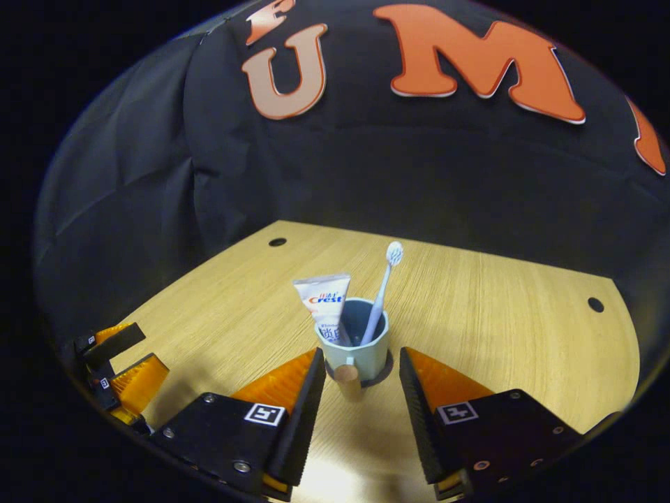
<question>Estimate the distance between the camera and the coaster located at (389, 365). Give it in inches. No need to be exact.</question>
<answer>10</answer>
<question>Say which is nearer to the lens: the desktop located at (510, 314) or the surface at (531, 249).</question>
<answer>desktop located at (510, 314)</answer>
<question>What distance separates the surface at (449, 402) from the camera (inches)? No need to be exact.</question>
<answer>3</answer>
